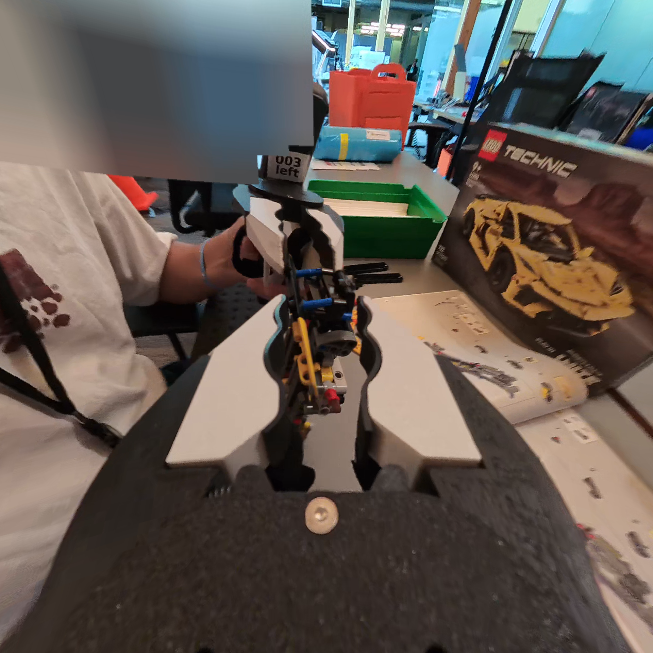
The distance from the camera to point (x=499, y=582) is 4.2 cm.
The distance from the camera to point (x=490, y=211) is 48.3 cm.
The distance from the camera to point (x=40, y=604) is 4.3 cm.
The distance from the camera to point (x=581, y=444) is 33.8 cm.
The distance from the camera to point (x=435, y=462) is 6.2 cm.
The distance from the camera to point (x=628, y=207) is 32.3 cm.
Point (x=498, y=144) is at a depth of 45.3 cm.
